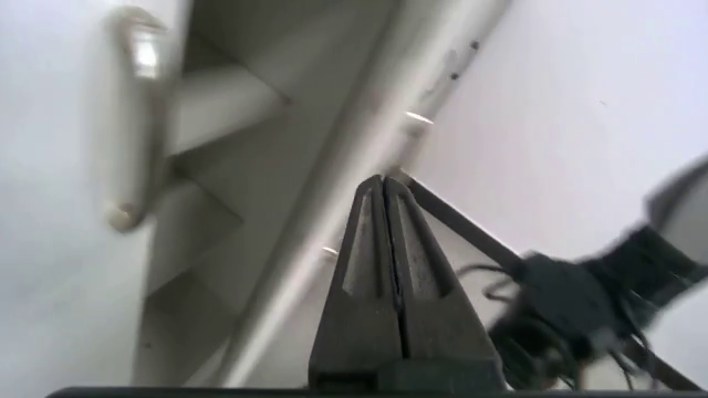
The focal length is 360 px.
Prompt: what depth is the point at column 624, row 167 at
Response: 114.2 centimetres

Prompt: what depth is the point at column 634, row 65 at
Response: 100.6 centimetres

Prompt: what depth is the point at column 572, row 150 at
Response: 118.2 centimetres

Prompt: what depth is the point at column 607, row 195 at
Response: 119.6 centimetres

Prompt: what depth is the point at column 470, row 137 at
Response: 124.8 centimetres

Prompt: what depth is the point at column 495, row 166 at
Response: 125.9 centimetres

